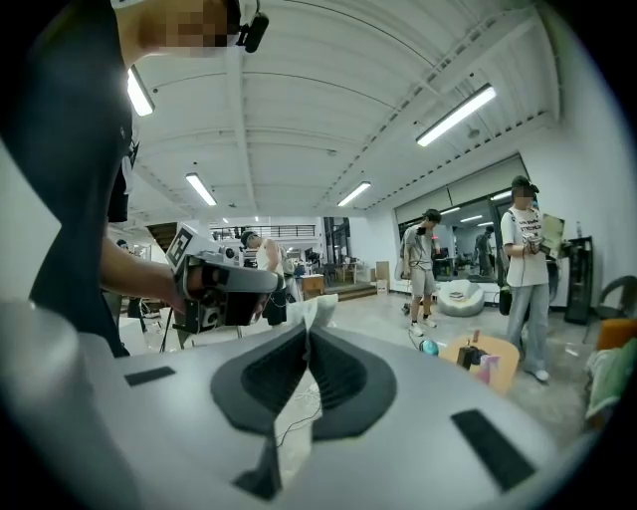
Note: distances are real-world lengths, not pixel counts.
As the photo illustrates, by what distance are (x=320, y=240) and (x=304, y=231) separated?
67.9cm

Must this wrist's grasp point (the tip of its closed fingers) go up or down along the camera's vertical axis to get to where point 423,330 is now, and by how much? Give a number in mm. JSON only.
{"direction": "down", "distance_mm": 1075}

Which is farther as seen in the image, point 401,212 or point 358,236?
point 358,236

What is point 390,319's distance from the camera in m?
2.404

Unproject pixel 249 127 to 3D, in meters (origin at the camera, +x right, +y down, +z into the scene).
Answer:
(-0.763, -1.574, 1.455)

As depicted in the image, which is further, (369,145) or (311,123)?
(369,145)

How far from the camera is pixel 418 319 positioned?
211.3 cm

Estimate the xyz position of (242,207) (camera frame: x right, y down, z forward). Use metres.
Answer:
(-1.825, -1.230, 3.709)

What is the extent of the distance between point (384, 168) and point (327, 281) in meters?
3.858

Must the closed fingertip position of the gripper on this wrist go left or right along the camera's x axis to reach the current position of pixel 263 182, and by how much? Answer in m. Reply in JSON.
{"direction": "left", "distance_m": 0.969}

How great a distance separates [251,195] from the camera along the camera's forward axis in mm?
2937

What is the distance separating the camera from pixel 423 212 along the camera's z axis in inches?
126.86

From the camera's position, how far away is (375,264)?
4.867 meters

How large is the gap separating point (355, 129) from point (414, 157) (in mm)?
1394

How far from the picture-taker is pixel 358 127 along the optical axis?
1.620 m

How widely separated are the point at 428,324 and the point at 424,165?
2990 millimetres

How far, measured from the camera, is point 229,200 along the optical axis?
3.278 meters

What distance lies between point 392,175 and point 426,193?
103.4cm

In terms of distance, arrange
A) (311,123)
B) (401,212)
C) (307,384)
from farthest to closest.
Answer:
(401,212) > (311,123) > (307,384)

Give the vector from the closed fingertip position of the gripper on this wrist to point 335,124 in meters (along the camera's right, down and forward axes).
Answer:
(0.332, -1.738, 1.471)

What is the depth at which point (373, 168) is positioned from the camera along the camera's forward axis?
8.570 ft

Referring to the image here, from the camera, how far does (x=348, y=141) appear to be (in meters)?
1.913

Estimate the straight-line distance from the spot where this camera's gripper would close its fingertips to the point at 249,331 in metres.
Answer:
2.715

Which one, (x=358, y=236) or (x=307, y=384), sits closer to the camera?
(x=307, y=384)

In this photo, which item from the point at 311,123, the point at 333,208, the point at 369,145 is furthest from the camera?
the point at 333,208

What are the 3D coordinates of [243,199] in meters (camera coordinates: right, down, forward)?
(-1.637, -1.313, 3.350)

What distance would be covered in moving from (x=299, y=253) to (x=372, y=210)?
292.3 cm
